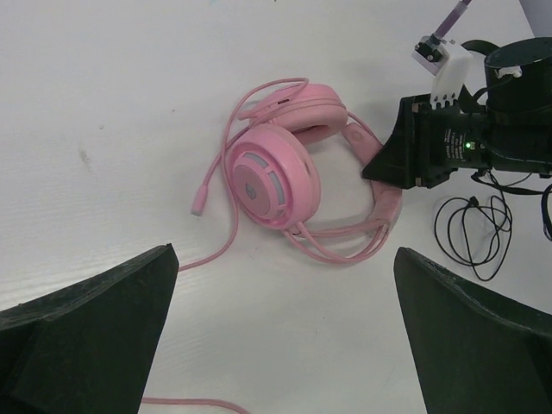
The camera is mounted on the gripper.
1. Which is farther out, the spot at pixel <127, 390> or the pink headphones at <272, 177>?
Farther: the pink headphones at <272, 177>
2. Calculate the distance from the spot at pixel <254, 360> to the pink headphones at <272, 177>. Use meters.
Approximately 0.188 m.
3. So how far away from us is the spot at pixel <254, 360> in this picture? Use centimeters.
Roughly 37.7 cm from the viewpoint.
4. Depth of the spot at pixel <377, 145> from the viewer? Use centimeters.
I'd say 46.5 cm.
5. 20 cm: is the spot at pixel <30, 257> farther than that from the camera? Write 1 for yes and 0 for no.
1
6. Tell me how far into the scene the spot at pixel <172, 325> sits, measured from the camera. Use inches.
Maybe 14.2 in.
